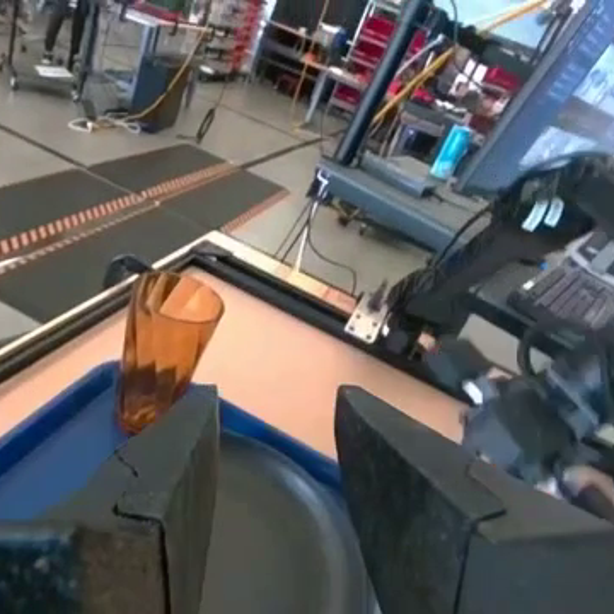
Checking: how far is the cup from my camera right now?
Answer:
Close to 21.9 inches.
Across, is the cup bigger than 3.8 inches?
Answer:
no
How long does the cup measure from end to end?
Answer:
Roughly 6.8 inches at its longest.
